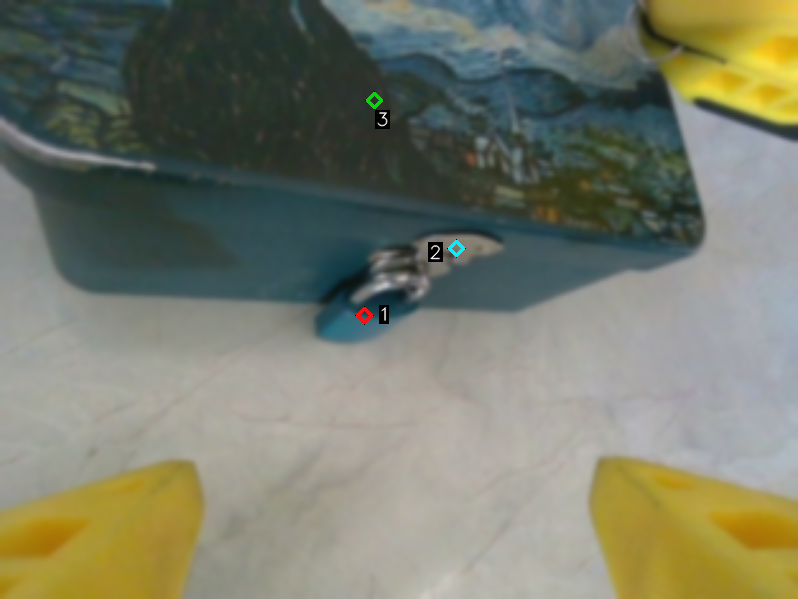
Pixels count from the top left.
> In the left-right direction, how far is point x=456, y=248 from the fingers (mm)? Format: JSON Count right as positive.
{"right_mm": 14}
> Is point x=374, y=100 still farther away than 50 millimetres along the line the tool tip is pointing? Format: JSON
{"estimate": false}
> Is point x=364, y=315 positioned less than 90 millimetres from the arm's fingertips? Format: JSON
{"estimate": true}
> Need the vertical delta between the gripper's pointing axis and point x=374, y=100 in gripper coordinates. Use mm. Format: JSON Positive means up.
{"up_mm": 66}
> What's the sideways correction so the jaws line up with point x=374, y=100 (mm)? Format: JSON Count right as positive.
{"right_mm": -4}
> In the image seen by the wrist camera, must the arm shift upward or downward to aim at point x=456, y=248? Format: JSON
{"estimate": "up"}
